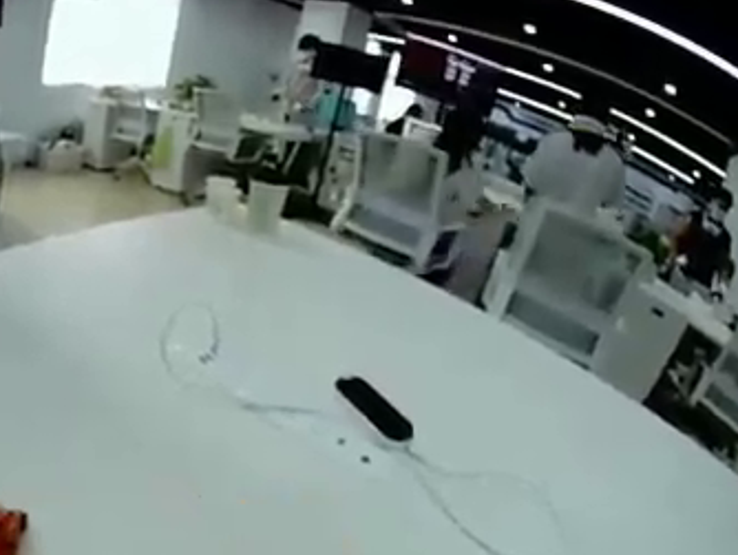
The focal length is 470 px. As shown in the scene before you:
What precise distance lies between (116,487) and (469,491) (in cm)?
35.9

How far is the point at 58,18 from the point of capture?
3473 mm

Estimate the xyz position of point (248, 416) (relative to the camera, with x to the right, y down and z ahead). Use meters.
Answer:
(-0.125, 0.145, 0.463)

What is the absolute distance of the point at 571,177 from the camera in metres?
1.992

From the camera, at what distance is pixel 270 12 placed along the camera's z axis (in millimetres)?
5663

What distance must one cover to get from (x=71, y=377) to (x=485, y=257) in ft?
7.745

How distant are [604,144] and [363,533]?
208.5cm

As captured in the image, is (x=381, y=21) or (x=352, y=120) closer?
(x=352, y=120)

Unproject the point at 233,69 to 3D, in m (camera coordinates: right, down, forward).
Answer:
(-1.605, -2.795, 5.531)

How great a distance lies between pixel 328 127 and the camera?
12.678 feet

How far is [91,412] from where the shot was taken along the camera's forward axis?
39.0 cm

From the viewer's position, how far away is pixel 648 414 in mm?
814

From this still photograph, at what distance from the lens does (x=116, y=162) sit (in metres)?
4.059

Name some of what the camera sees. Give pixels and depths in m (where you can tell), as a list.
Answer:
- black remote-like bar (372, 410): 0.521 m
- thin white cable (268, 407)

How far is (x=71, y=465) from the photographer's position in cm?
32.3

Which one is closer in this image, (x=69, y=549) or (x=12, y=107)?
(x=69, y=549)

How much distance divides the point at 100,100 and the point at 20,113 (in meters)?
0.851

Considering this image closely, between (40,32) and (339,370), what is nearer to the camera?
(339,370)
